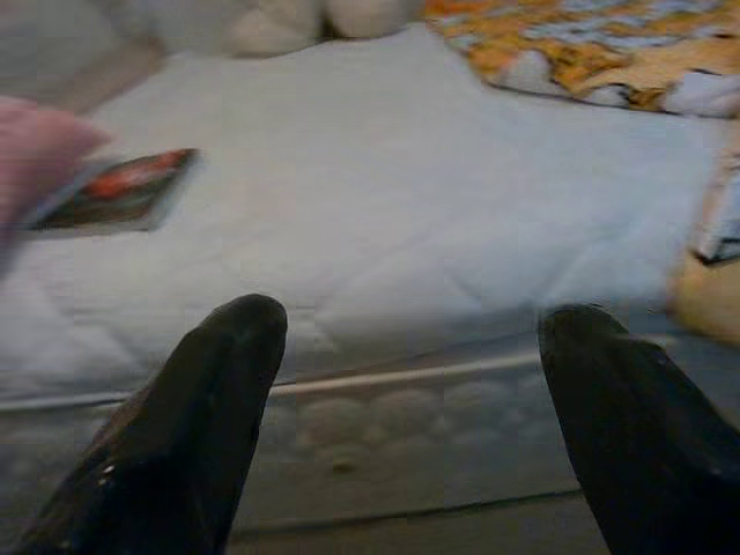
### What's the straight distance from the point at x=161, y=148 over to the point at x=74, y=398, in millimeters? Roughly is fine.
433 mm.

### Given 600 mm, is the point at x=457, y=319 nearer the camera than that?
Yes.

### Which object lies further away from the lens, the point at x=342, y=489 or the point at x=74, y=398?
The point at x=342, y=489.

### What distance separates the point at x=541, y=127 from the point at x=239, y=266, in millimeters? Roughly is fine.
423 mm.

